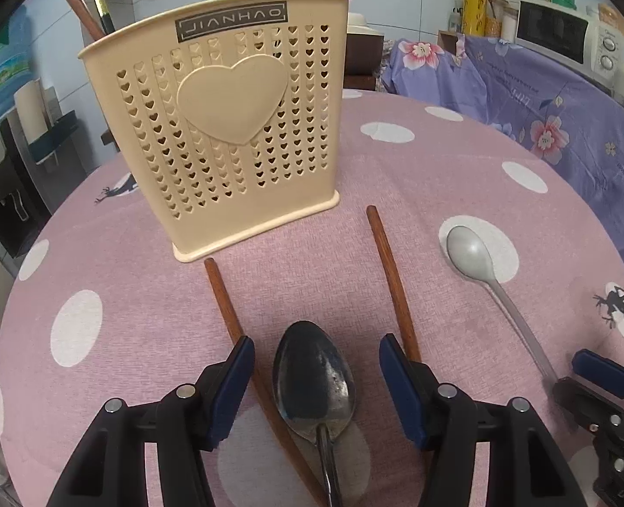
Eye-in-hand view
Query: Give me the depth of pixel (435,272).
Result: 0.156 metres.
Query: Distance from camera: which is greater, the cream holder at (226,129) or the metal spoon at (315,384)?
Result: The cream holder.
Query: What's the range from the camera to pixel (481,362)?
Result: 0.114 metres.
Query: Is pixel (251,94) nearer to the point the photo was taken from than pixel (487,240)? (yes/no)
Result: Yes.
